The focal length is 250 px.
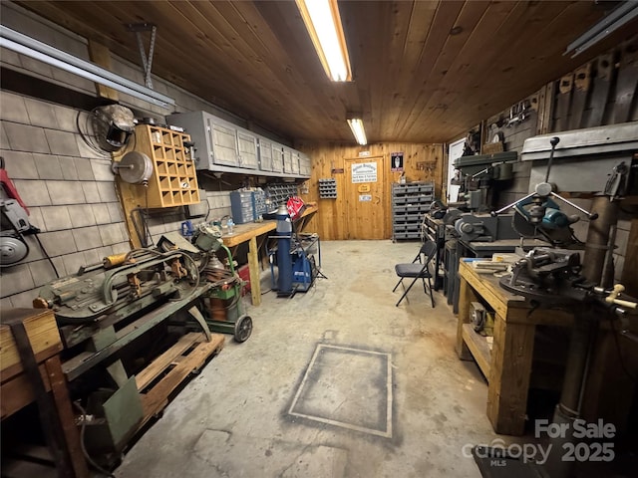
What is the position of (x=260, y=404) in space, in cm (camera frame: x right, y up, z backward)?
(-41, -116, -171)

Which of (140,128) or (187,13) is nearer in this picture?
(187,13)

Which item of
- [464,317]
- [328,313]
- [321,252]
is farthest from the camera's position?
[321,252]

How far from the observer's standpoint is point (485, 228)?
7.46ft

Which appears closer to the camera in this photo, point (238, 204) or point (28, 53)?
point (28, 53)

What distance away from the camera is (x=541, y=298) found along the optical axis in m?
0.97

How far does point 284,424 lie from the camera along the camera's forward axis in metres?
1.56

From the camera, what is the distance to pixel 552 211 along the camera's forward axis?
97 centimetres

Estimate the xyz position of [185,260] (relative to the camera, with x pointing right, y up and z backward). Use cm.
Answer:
(-117, -19, -215)

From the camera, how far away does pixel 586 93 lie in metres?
2.02

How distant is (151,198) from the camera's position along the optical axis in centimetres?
217

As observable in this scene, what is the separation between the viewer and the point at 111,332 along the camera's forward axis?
4.53ft

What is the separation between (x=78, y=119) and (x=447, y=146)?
21.6ft

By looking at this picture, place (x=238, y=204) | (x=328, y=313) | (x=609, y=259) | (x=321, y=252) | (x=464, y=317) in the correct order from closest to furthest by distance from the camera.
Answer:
(x=609, y=259)
(x=464, y=317)
(x=328, y=313)
(x=238, y=204)
(x=321, y=252)

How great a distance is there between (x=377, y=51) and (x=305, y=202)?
471cm

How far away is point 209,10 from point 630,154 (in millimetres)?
2159

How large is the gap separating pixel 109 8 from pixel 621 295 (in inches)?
124

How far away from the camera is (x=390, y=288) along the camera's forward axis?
3535 millimetres

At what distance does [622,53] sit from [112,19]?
3.51 meters

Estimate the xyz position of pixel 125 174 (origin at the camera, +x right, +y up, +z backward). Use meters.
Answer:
(-1.58, 0.53, -2.00)

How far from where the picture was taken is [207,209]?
125 inches

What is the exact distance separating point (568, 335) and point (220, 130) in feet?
11.7

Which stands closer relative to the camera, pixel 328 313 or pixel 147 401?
pixel 147 401
